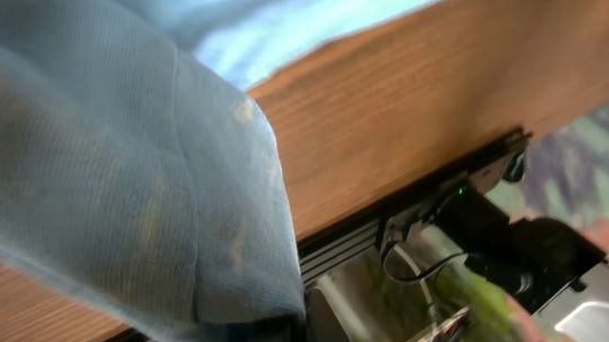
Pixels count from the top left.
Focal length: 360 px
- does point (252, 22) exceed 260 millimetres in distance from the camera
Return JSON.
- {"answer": false}
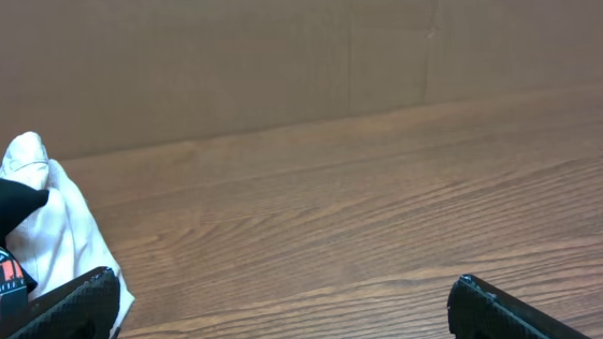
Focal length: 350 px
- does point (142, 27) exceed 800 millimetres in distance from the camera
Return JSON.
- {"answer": false}
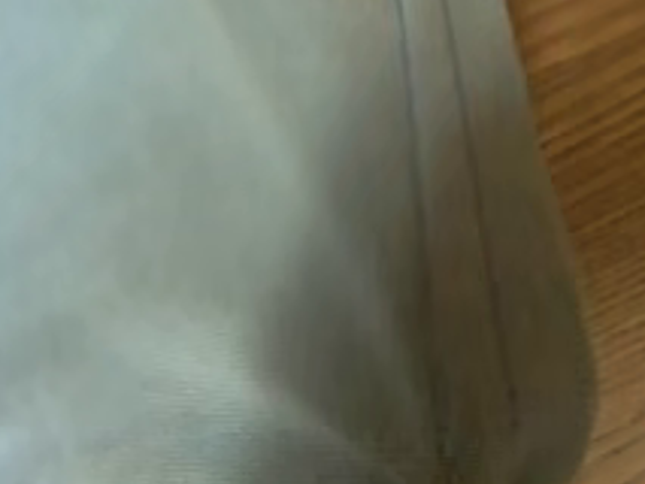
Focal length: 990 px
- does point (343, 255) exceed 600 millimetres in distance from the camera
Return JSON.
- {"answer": false}
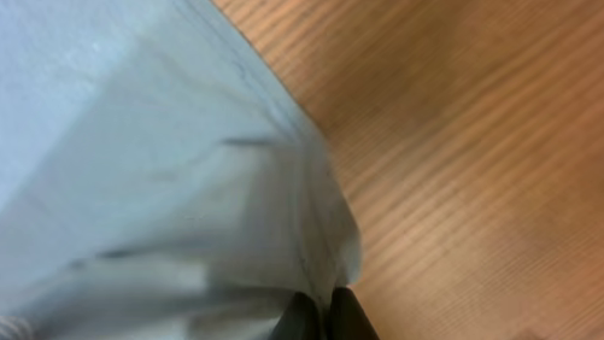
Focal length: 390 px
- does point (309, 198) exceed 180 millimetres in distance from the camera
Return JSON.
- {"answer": true}
